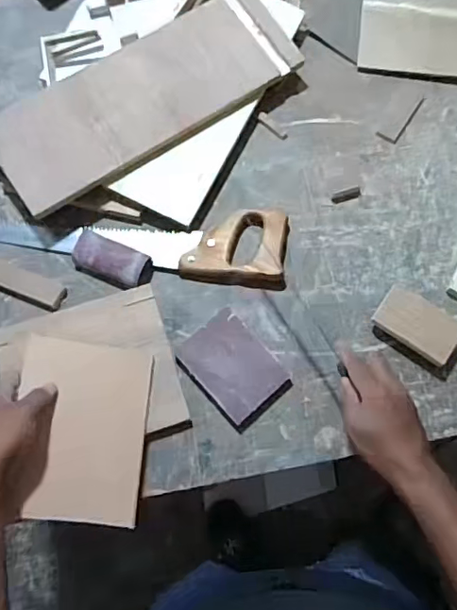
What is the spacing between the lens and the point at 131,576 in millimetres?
1296

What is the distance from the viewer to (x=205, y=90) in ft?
2.539

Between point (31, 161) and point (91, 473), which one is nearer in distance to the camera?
point (91, 473)

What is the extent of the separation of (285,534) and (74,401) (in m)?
0.920

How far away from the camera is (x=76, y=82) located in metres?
0.768

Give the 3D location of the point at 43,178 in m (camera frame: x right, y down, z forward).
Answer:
(-0.244, -0.167, 0.715)

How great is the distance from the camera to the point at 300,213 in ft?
2.504

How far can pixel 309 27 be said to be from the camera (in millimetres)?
847

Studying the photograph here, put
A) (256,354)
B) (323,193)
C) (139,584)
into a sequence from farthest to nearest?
(139,584)
(323,193)
(256,354)

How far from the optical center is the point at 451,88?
0.831m

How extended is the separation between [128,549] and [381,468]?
0.974 meters

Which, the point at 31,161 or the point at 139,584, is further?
the point at 139,584

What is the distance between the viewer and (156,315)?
2.327 feet

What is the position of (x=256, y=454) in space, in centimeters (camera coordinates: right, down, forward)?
(3.5, 18.6, 67.0)

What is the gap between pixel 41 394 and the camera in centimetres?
60.9

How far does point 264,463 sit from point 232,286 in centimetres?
23.2

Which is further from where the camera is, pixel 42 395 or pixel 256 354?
pixel 256 354

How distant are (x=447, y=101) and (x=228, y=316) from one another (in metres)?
0.481

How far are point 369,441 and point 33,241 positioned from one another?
0.518 metres

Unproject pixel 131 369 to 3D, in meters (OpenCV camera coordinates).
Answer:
(-0.121, 0.081, 0.673)

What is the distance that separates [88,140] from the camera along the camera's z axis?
74.1cm

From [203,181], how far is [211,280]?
0.143 m

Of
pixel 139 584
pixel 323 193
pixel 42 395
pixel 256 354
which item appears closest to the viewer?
pixel 42 395
